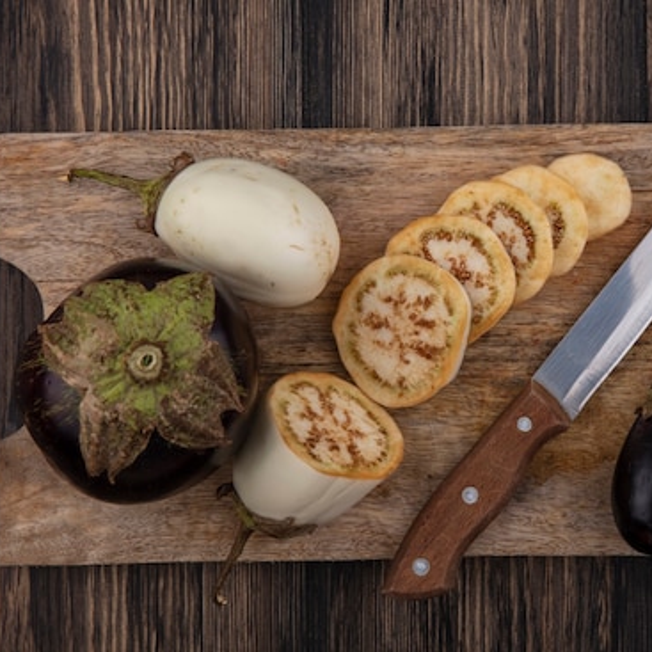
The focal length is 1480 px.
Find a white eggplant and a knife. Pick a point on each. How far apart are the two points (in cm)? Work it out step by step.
White eggplant: at (240, 226), depth ≈ 57.9 cm
Knife: at (558, 386), depth ≈ 62.3 cm
Offset across the image ≈ 14.2 cm
Depth offset = 62.3 − 57.9 = 4.4 cm
Distance = √(offset across the image² + depth offset²) = √(14.2² + 4.4²) = 14.9 cm
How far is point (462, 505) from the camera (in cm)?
61.9
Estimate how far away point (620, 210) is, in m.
0.63
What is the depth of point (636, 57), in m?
0.66
